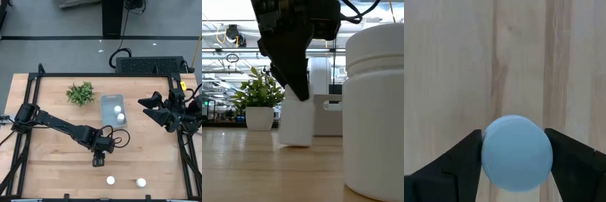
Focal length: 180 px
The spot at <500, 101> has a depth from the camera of 16 cm.
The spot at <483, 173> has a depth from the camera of 16 cm.
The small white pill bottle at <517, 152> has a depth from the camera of 9 cm.
